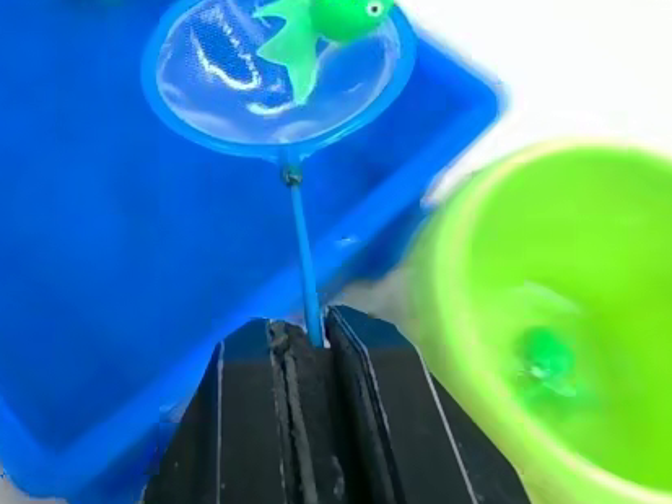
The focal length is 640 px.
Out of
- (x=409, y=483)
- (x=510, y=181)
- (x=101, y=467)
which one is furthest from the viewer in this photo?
(x=510, y=181)

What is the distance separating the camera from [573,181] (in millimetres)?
217

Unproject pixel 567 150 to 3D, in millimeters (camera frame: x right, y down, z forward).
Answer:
(70, -31, 207)

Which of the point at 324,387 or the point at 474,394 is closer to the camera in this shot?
the point at 324,387

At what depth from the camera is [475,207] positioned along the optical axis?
0.190 m

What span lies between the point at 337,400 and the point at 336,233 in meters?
0.127

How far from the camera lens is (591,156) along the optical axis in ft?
0.696

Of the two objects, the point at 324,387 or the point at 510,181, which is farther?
the point at 510,181

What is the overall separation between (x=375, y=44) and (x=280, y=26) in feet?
0.095

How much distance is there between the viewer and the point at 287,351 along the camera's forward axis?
78 millimetres

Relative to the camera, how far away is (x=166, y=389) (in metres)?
0.158

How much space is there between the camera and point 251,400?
0.215 feet

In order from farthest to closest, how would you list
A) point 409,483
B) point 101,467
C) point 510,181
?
point 510,181 > point 101,467 > point 409,483

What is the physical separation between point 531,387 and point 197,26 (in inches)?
6.57

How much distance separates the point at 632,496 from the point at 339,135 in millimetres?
113

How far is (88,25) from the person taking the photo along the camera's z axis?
0.310m

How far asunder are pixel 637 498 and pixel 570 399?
0.283 ft

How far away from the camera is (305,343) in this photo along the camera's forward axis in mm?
82

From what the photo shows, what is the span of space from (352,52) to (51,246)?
139 mm

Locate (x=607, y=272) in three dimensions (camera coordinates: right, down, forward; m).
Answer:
(0.095, 0.007, 0.237)

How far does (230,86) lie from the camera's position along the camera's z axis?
18.6 cm

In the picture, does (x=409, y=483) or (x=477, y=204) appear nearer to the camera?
(x=409, y=483)

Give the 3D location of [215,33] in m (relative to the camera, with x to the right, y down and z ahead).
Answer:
(-0.036, -0.065, 0.191)
